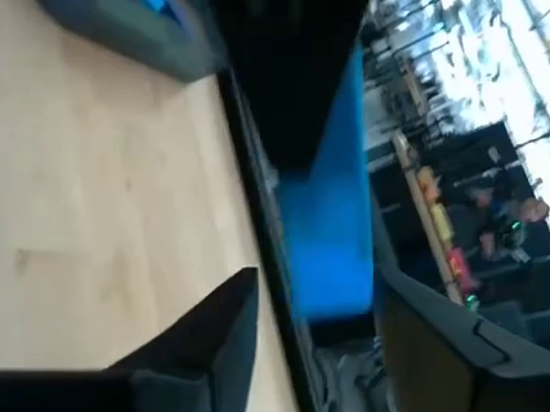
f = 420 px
is point column 81, row 53 nearer to camera compared to point column 537, row 36 yes
is point column 455, row 139 nearer to camera compared to point column 63, row 362 no
is point column 267, row 85 nearer to camera compared to point column 173, row 80 yes
In three-dimensional space, how far apart are point column 267, row 85 and point column 63, row 362 (centimetres)? Use a full sentence. Point column 267, row 85 and point column 63, row 362 are 19.1 centimeters apart.
